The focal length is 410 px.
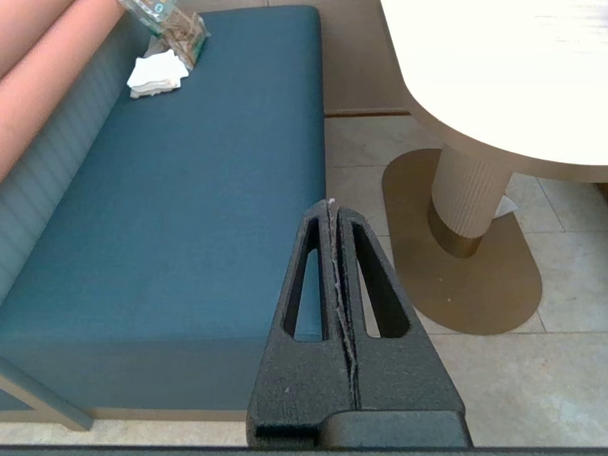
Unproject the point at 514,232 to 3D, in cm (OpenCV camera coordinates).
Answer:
(62.8, 1.3, 125.7)

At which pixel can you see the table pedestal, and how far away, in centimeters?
(465, 196), 105.8 centimeters

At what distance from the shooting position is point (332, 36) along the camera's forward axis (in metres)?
1.44

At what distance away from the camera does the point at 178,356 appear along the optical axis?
602 mm

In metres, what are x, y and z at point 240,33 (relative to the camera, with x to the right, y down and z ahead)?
(-0.186, -0.560, 1.190)

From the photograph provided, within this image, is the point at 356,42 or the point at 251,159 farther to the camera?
the point at 356,42

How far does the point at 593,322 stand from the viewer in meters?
1.08

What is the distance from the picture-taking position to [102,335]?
1.856ft

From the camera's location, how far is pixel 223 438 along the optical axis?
0.90 m

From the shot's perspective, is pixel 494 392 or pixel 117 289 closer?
pixel 117 289

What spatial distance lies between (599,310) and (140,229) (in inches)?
45.07

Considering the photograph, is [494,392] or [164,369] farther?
[494,392]

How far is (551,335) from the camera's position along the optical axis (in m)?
1.06

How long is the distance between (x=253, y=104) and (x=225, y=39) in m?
0.36

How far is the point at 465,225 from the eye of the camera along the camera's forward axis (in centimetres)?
112.7

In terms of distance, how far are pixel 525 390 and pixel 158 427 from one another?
33.60 inches

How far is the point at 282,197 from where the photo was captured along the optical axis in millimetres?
739

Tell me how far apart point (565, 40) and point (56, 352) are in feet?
2.56

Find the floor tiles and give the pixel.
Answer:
(582,304)
